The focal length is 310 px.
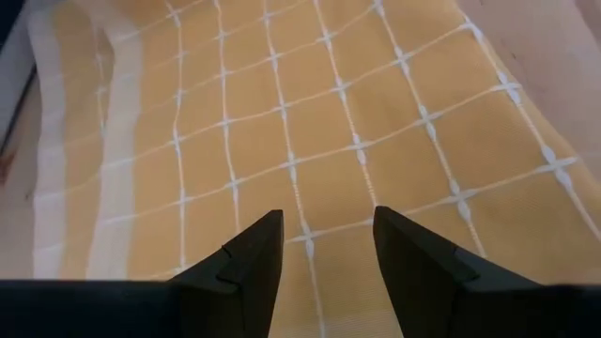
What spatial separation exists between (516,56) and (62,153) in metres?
0.27

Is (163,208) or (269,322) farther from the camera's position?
(163,208)

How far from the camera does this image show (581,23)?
0.13 metres

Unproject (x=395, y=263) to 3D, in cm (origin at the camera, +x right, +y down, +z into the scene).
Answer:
(2.7, 2.7, 8.9)

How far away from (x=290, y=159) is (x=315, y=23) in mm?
88

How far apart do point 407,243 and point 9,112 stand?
1.012ft

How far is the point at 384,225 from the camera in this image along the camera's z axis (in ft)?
0.33

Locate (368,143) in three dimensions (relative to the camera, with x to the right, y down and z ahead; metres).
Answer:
(0.030, -0.013, 0.141)

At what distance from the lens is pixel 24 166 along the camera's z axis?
0.699 ft

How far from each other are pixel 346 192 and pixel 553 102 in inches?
3.66

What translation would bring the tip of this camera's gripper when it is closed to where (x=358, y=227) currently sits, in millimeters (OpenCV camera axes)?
(13, 4, 19)

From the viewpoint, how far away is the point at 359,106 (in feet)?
0.49

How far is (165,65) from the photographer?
206mm

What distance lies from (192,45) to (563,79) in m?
0.21

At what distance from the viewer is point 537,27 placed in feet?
0.45

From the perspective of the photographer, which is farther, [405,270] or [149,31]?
[149,31]

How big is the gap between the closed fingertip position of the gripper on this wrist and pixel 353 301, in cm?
3.5

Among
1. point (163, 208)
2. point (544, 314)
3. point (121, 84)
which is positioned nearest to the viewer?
point (544, 314)

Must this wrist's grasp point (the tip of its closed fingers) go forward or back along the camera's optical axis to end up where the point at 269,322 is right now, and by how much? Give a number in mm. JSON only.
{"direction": "back", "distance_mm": 24}

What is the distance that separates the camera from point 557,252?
105mm

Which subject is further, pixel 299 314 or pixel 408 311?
pixel 299 314

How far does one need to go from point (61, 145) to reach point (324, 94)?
7.36 inches

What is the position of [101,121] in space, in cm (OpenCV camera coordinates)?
(-13.7, -3.4, 20.5)

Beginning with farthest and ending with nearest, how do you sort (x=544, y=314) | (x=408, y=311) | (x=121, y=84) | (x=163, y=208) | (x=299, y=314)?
(x=121, y=84), (x=163, y=208), (x=299, y=314), (x=408, y=311), (x=544, y=314)

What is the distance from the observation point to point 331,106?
0.507 ft

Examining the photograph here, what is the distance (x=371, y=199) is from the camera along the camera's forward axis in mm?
131

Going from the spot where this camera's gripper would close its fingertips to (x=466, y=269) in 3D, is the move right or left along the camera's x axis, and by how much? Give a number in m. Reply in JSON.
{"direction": "right", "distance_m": 0.024}
